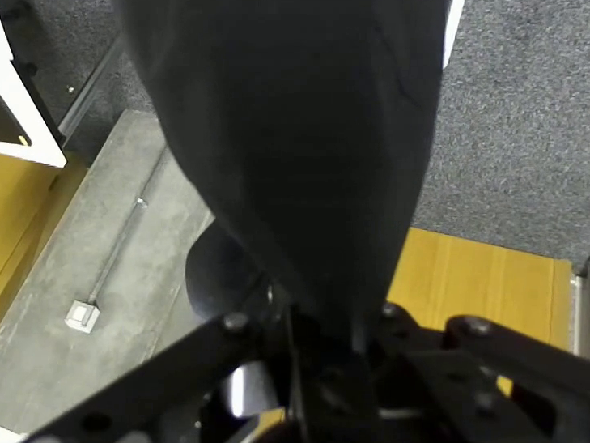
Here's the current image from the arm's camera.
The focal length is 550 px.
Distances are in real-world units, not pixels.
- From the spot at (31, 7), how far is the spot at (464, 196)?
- 1.904 m
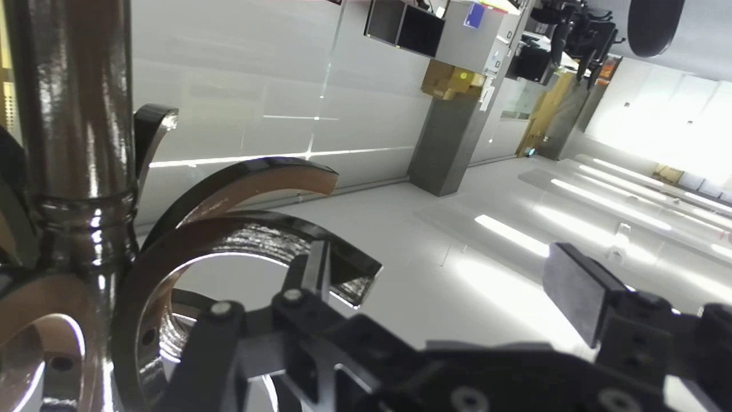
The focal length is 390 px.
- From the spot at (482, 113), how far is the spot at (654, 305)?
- 4.702 m
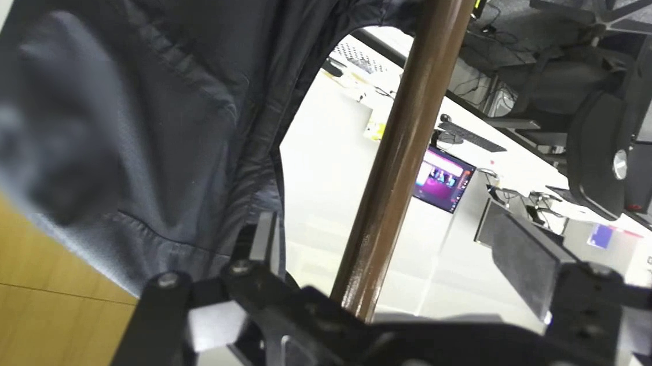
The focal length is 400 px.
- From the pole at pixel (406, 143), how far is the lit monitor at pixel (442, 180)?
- 2.461 m
